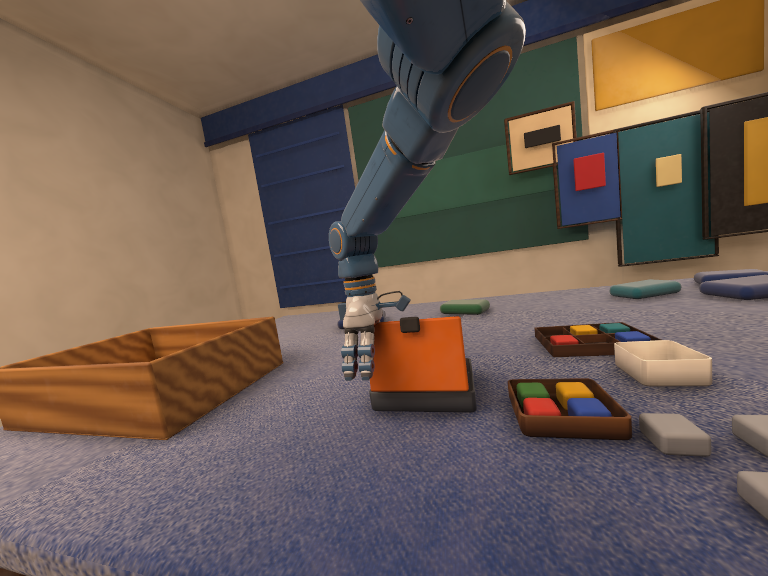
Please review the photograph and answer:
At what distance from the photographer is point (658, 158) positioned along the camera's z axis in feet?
7.058

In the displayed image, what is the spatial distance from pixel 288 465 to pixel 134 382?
0.374 m

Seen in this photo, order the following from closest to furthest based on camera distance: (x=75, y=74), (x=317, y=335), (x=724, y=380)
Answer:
(x=724, y=380)
(x=317, y=335)
(x=75, y=74)

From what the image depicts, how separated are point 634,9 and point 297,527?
3765 mm

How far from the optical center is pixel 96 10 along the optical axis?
6.455 feet

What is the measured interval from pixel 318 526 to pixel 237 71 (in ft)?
12.190

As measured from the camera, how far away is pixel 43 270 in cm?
199.6

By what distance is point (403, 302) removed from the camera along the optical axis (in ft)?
1.610

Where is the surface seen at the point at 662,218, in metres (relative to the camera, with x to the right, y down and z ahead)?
(2.281, -0.569, 2.230)

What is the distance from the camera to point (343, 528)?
307 millimetres

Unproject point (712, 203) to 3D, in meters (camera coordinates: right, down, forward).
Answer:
(2.513, -0.646, 2.083)

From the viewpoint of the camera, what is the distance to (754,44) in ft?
6.778

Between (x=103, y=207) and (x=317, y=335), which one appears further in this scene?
(x=103, y=207)

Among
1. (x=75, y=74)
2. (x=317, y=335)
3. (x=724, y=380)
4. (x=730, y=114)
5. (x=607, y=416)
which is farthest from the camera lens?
(x=75, y=74)

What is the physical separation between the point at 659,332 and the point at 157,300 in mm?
3596

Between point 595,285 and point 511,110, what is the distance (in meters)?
1.838

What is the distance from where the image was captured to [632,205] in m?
2.269

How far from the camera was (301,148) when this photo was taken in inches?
123.30

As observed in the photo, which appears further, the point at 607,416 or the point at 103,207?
the point at 103,207

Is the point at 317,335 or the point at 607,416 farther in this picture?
the point at 317,335

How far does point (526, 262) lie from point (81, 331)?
12.857ft

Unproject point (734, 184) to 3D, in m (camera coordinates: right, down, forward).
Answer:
(2.620, -0.774, 2.036)

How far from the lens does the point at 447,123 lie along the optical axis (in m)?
0.256
